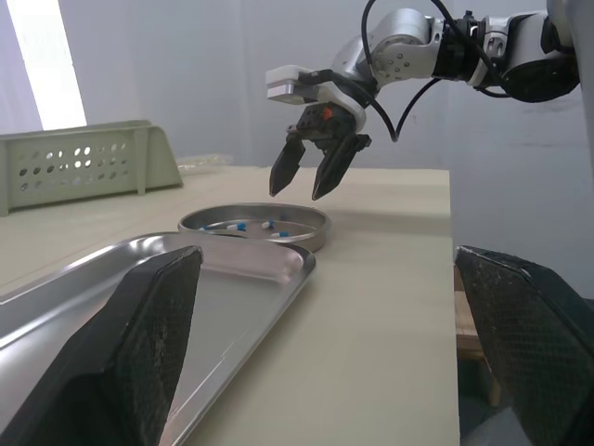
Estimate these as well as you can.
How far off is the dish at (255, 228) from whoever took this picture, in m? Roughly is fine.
It's about 0.43 m away.

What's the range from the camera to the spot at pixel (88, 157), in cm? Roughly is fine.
Approximately 59 cm.

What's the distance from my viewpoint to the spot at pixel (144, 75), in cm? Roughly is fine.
The depth is 85 cm.

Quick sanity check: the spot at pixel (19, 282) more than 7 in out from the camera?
yes

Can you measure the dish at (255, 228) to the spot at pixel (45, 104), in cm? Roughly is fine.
approx 94 cm

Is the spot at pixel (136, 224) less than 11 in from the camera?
no

